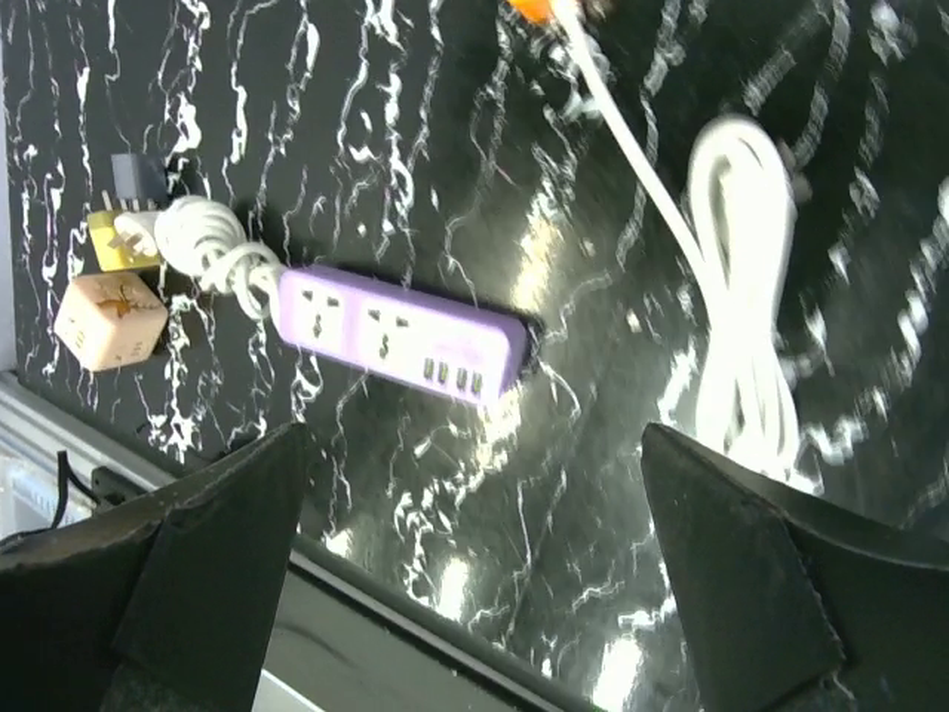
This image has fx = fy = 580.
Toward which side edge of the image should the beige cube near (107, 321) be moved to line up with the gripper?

right

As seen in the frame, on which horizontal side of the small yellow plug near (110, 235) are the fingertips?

right

